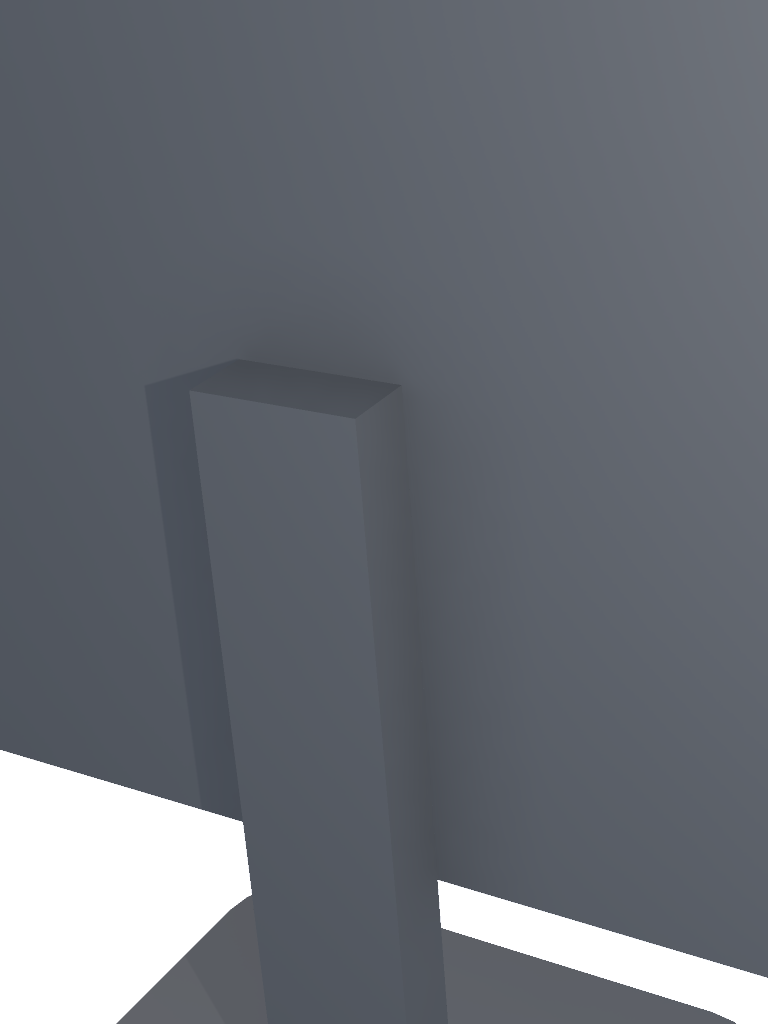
### The spot at x=291, y=70 from the spot at x=471, y=960, distance, in centimetres?
They're about 36.4 cm apart.

### Tell me the distance between the camera and the spot at x=690, y=789. Report lengths in centimetres.
Looks like 55.6 cm.

### I need to know which of the spot at x=661, y=828 and the spot at x=471, y=960 is farther from the camera.
That would be the spot at x=471, y=960.

